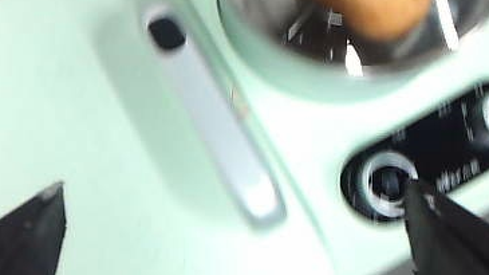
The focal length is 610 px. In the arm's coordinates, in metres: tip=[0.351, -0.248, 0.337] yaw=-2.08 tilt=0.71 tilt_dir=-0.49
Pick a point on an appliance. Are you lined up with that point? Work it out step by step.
Appliance: at (134, 177)
Where the gripper would land if lowered vertically: (247, 249)
Gap right in the picture ≈ -0.063 m
Gap up in the picture ≈ 0.038 m
Picture right, in the arm's axes = (cos(yaw), sin(yaw)) = (cos(-2.08), sin(-2.08)) = (-0.487, -0.873)
Picture up, in the arm's axes = (-sin(yaw), cos(yaw)) = (0.873, -0.487)
Move = gap right * picture right + gap up * picture up = -0.063 * (-0.487, -0.873) + 0.038 * (0.873, -0.487) = (0.064, 0.036) m
New position = tip + move = (0.351, -0.248) + (0.064, 0.036) = (0.415, -0.212) m
Distance to move = sqrt(0.064^2 + 0.036^2) = 0.073 m
Lined up (within 0.02 m)? 0.073 >= 0.02, so no
